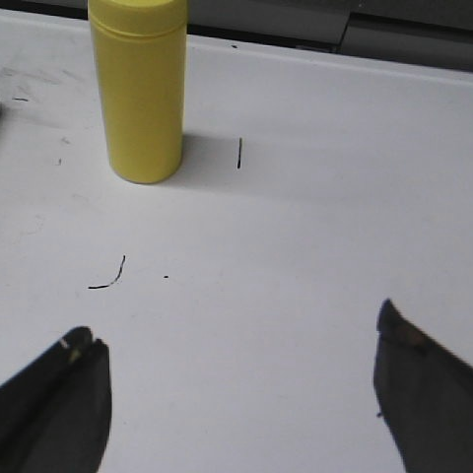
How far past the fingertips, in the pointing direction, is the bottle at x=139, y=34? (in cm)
21.7 cm
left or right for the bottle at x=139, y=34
left
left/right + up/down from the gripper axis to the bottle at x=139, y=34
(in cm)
left by 5.9 cm, up by 7.5 cm
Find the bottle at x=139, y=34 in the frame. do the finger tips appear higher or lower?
lower
